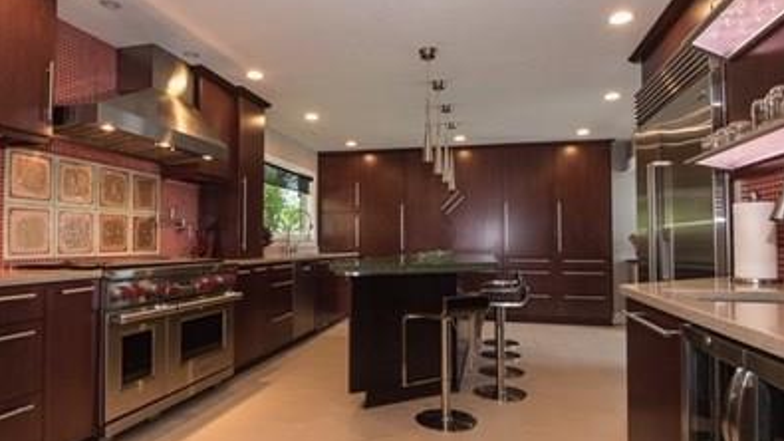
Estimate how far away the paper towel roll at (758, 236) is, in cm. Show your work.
Edge pixels: (753, 200), (757, 284)
True span ~ 30.9 cm
Span in pixels = sqrt((757 - 753)**2 + (284 - 200)**2) = 84 px
Focal length ~ 490 px
Depth = focal length * true span / span in pixels = 490 * 30.9 / 84 = 180.2 cm
